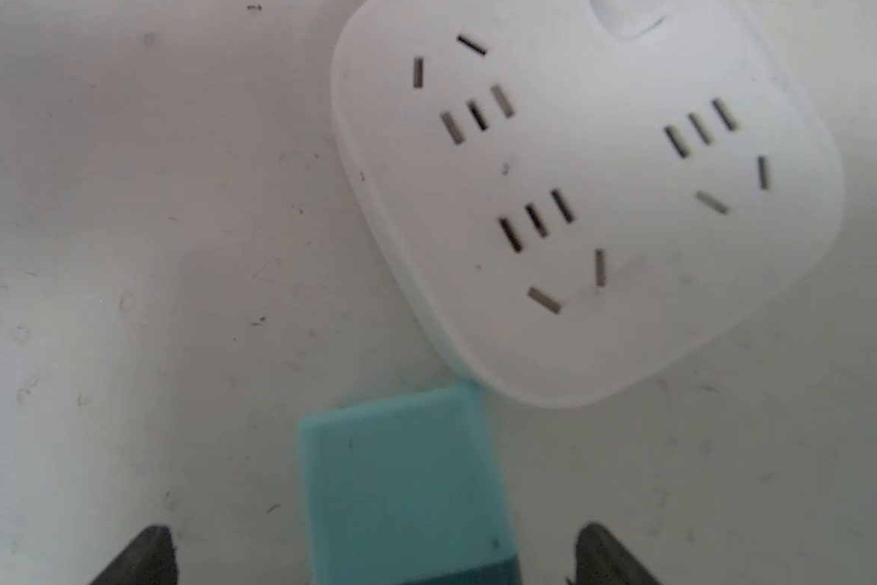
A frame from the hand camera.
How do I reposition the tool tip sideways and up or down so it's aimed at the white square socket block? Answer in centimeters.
right: 4.7 cm, up: 6.0 cm
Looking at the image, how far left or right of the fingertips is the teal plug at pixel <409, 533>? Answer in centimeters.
right: 0.8 cm
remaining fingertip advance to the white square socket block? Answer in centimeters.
4.7 cm
